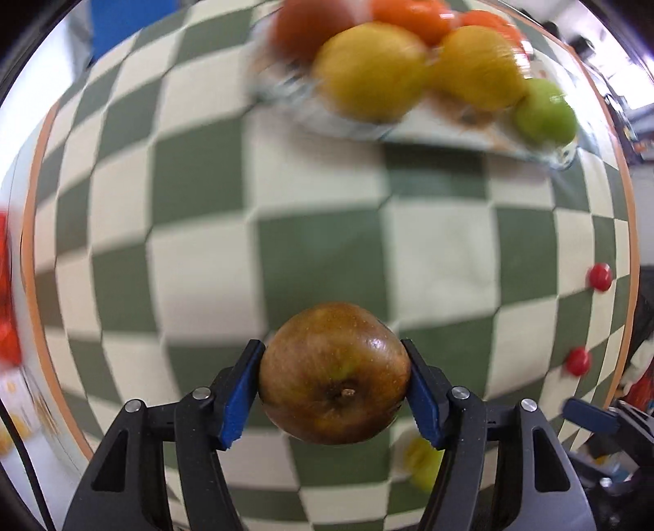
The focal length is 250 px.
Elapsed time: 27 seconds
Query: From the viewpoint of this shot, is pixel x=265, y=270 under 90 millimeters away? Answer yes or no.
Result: No.
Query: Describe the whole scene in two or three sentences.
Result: A black two-fingered gripper is positioned around a round brown fruit above a green and cream checkered surface. A clear dish of assorted fruit sits near the top, and two small red round items lie on the right. Another yellow-green fruit is partly hidden behind the gripper at the bottom.
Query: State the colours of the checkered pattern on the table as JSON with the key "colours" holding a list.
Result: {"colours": ["green", "cream"]}
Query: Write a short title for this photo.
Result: Gripper Around a Brown Fruit
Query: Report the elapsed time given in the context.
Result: The elapsed time is 27 seconds.
